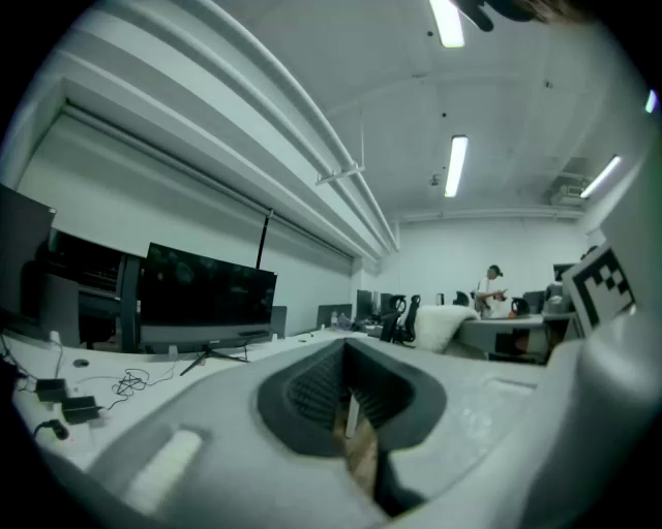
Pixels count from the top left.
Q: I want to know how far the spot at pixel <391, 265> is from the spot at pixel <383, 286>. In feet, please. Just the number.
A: 1.4
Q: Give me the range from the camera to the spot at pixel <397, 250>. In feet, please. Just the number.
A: 7.6
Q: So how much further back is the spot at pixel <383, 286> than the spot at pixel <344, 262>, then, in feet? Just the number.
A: 1.9
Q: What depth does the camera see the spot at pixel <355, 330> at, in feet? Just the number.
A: 4.3
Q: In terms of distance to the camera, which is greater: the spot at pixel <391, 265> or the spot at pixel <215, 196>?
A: spot at pixel <391, 265>
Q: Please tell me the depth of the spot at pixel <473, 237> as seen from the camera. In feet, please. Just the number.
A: 6.9
